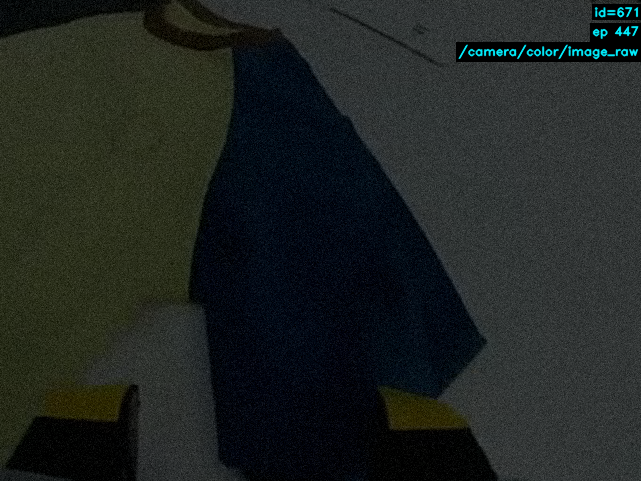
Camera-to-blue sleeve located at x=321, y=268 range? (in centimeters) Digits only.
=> 18.0
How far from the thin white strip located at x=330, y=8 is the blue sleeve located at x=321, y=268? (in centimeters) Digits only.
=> 27.5
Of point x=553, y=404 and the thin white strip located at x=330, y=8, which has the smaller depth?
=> point x=553, y=404
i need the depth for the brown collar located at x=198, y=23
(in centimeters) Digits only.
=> 27.8
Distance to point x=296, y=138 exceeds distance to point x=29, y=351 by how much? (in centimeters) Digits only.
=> 8.3
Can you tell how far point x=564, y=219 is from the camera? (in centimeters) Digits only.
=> 23.5
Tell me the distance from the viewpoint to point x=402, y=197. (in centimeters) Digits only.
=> 22.0
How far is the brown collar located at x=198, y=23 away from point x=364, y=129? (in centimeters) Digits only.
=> 16.7
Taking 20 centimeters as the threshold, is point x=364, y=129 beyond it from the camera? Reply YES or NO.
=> YES
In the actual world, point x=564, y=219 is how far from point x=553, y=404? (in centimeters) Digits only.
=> 12.3
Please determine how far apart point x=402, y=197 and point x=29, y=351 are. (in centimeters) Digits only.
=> 20.7
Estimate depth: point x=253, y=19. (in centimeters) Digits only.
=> 30.2
